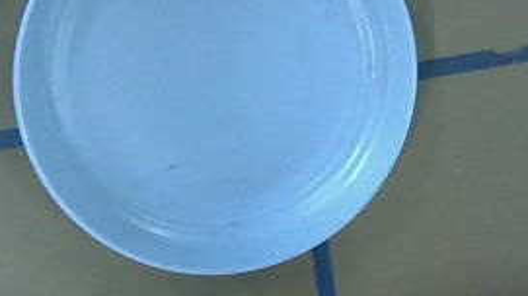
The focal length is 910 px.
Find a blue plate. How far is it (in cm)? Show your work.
Pixel: (215, 57)
Endpoints: (14, 74), (415, 74)
Apparent size = 415 − 14 = 401 px
Real size ≈ 20.0 cm
Depth = focal length × real size ÷ apparent size = 910 × 20.0 ÷ 401 = 45.4 cm
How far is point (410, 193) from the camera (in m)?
0.49
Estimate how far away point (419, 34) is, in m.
0.48
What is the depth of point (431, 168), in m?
0.49
